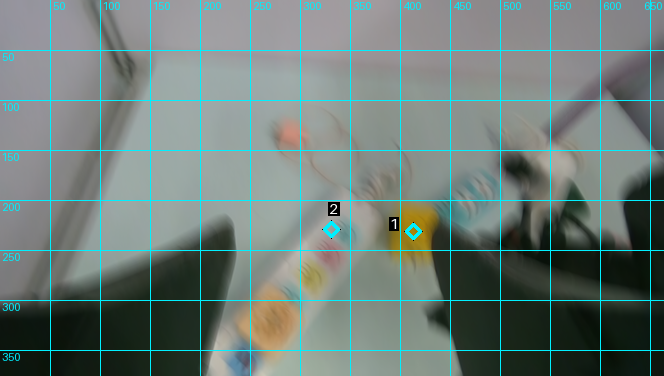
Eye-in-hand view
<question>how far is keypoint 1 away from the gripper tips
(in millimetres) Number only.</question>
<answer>349</answer>
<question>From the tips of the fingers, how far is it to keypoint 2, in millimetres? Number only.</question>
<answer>347</answer>
